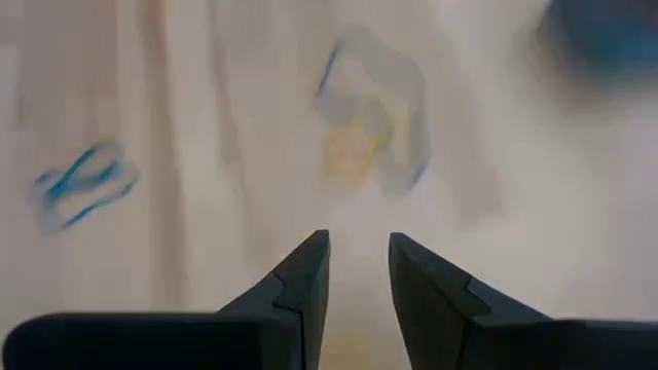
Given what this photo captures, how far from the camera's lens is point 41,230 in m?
0.25

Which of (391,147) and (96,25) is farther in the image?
(96,25)

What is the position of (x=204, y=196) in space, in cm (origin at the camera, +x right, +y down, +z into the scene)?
(-9.5, 0.6, 25.0)

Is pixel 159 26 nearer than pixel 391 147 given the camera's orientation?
No

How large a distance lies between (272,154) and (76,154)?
0.16 metres

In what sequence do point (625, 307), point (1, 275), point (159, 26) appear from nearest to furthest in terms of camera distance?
point (625, 307) → point (1, 275) → point (159, 26)

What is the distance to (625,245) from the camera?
0.22m

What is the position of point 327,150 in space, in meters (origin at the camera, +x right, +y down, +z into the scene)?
(-0.002, -0.029, 0.255)

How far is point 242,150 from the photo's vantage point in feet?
0.85

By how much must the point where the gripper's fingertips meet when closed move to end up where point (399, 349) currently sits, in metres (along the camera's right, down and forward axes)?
(0.033, 0.083, 0.099)

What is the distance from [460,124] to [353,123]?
8.2cm

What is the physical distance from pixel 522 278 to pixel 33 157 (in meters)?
0.38

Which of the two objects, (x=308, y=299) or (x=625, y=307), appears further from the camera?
(x=625, y=307)

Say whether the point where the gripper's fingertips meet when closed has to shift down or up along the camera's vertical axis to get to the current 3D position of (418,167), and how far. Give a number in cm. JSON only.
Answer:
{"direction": "up", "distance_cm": 3.4}

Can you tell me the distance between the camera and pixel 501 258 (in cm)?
22.2

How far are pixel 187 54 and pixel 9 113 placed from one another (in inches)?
6.34

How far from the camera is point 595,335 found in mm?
35

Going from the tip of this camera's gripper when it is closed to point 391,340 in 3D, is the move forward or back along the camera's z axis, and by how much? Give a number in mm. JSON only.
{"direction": "forward", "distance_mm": 101}

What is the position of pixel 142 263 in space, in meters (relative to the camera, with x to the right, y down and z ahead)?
(-0.135, 0.054, 0.238)

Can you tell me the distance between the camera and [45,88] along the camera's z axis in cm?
29.3

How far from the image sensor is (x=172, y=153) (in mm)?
264

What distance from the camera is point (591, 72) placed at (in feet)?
0.83

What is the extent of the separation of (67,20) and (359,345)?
39.2cm

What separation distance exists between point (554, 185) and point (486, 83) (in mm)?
93

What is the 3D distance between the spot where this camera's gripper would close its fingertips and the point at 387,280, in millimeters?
124

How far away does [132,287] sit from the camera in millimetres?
232

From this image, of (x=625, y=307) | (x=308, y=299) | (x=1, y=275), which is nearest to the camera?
(x=308, y=299)
